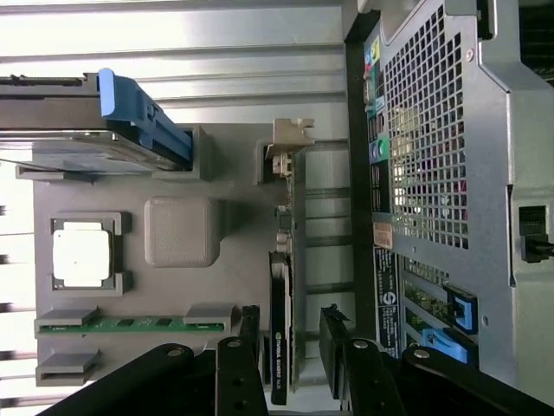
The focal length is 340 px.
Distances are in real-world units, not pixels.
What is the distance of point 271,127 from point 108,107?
0.172m

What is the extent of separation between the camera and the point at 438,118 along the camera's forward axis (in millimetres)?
163

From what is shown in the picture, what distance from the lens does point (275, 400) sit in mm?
209

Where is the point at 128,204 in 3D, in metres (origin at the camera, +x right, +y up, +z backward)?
(-0.119, 0.006, -0.273)

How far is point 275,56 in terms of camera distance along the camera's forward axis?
11.03 inches

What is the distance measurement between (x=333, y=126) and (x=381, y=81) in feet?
0.191

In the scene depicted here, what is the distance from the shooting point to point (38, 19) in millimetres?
276

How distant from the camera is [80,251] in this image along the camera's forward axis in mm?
258

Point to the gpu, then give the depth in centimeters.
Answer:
[282, 294], 20.4 centimeters

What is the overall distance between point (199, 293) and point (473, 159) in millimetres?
220

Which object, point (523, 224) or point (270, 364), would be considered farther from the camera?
point (270, 364)

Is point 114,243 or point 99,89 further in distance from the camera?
point 114,243

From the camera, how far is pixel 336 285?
28.7 cm

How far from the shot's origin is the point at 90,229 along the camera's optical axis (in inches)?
10.22

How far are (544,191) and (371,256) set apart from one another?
16.0 cm

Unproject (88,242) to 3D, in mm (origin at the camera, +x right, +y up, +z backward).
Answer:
(-143, -23, -258)

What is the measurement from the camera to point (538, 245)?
4.58 inches

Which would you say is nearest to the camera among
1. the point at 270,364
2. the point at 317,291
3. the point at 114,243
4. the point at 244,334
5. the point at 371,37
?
the point at 244,334
